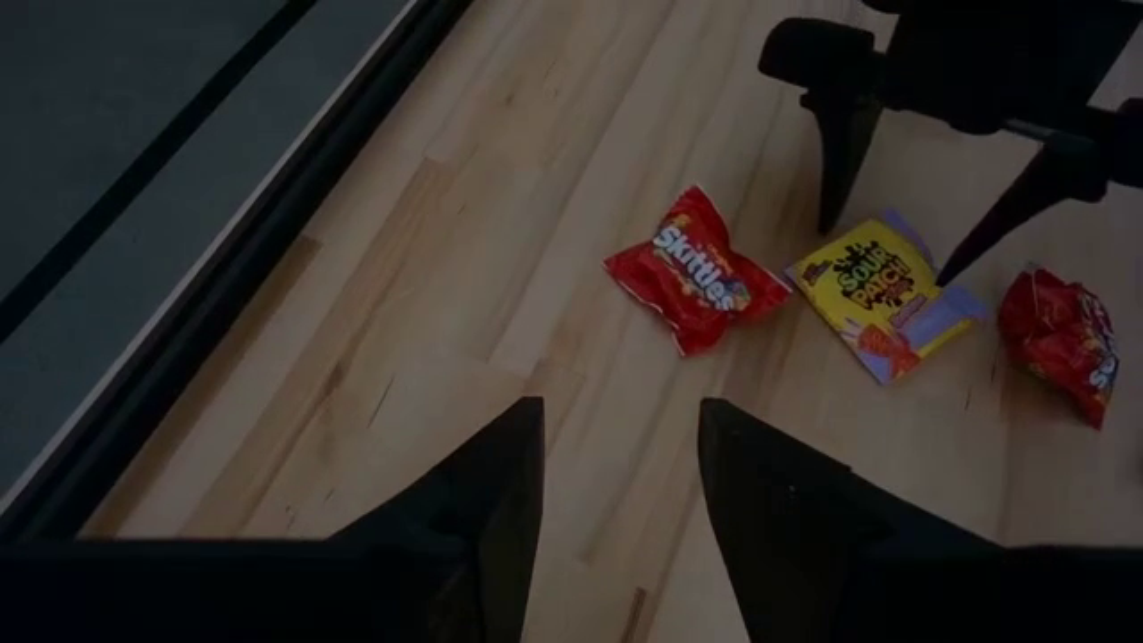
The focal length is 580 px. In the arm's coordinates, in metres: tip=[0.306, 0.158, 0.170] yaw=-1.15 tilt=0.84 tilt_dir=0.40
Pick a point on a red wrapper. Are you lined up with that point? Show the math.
Red wrapper: at (1058, 333)
Spot straight below the gripper: (594, 550)
Offset right in the image ~ 0.233 m
Offset up in the image ~ 0.098 m
Image right, in the arm's axes = (cos(yaw), sin(yaw)) = (cos(-1.15), sin(-1.15)) = (0.408, -0.913)
Image up, in the arm's axes = (-sin(yaw), cos(yaw)) = (0.913, 0.408)
Move = offset right * image right + offset up * image up = 0.233 * (0.408, -0.913) + 0.098 * (0.913, 0.408) = (0.185, -0.173) m
Target = tip + move = (0.306, 0.158) + (0.185, -0.173) = (0.491, -0.015) m
Length of the move = sqrt(0.185**2 + (-0.173)**2) = 0.253 m
Lined up (within 0.02 m)? 0.253 >= 0.02, so no
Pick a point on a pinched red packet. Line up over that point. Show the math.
Pinched red packet: at (681, 270)
Spot straight below the gripper: (594, 550)
Offset right in the image ~ 0.047 m
Offset up in the image ~ 0.135 m
Image right, in the arm's axes = (cos(yaw), sin(yaw)) = (cos(-1.15), sin(-1.15)) = (0.408, -0.913)
Image up, in the arm's axes = (-sin(yaw), cos(yaw)) = (0.913, 0.408)
Move = offset right * image right + offset up * image up = 0.047 * (0.408, -0.913) + 0.135 * (0.913, 0.408) = (0.142, 0.012) m
Target = tip + move = (0.306, 0.158) + (0.142, 0.012) = (0.448, 0.170) m
Length of the move = sqrt(0.142**2 + 0.012**2) = 0.143 m
Lined up to begin with (within 0.02 m)? 0.143 >= 0.02, so no
